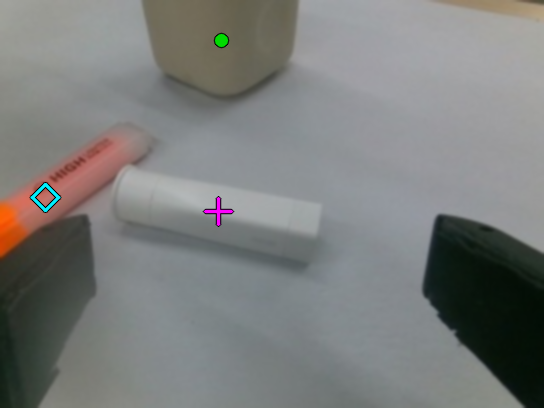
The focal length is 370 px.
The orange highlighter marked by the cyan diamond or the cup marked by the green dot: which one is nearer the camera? orange highlighter
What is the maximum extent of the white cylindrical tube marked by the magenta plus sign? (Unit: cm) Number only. 9
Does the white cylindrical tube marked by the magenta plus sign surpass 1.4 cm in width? Yep
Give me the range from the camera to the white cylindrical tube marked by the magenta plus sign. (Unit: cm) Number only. 15
